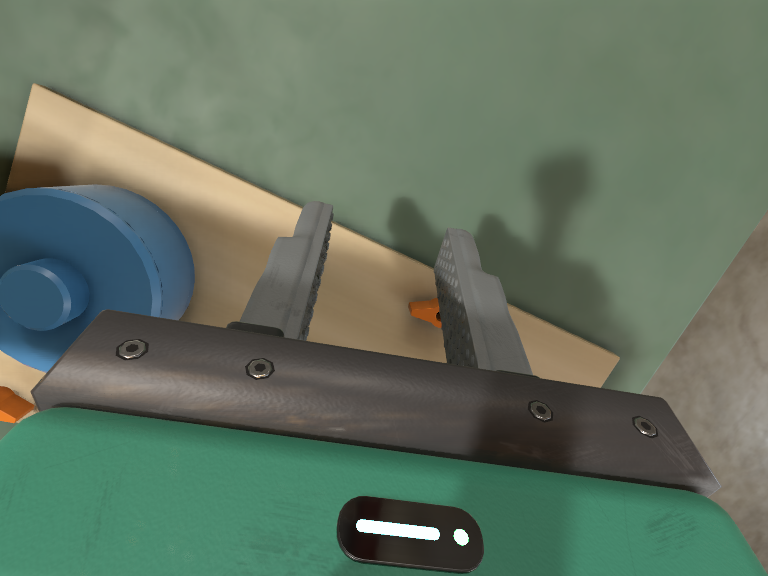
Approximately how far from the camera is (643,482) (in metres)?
0.07

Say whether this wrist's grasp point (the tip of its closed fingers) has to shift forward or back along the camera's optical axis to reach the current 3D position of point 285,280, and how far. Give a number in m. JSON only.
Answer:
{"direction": "back", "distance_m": 0.052}

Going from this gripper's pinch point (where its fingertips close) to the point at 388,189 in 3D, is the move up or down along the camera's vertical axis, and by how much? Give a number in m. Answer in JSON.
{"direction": "up", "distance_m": 0.041}

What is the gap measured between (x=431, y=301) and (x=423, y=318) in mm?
16

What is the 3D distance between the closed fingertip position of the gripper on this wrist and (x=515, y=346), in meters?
0.07

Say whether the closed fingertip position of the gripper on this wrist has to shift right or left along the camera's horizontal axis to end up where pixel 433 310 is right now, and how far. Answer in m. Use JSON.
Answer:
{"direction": "right", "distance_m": 0.029}

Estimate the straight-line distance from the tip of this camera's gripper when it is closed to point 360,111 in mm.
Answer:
118

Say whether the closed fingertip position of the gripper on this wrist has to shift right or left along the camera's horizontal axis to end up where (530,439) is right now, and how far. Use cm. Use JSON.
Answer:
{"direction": "right", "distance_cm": 2.4}

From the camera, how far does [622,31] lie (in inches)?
9.50

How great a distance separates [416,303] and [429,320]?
0.01 metres

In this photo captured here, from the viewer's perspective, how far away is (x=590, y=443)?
2.87 inches

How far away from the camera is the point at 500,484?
0.06m

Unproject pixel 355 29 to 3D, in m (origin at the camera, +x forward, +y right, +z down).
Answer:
(0.234, -0.016, -0.144)

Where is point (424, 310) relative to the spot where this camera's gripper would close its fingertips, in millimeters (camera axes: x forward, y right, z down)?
(91, 24, 33)

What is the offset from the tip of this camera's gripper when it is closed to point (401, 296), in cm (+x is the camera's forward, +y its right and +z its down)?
(10.4, 1.0, 2.5)

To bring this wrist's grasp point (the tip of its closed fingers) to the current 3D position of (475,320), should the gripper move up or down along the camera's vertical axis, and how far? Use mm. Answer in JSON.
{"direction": "down", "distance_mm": 28}

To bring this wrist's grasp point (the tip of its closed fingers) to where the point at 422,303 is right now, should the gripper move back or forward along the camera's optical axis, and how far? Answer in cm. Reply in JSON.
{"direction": "forward", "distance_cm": 10.1}

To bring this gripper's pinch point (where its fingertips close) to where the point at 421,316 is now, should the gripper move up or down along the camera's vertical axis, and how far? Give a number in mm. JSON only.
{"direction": "down", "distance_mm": 37}

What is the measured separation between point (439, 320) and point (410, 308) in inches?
0.76

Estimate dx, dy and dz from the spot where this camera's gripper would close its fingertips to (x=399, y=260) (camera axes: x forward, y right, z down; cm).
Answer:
(9.8, 0.9, 0.2)
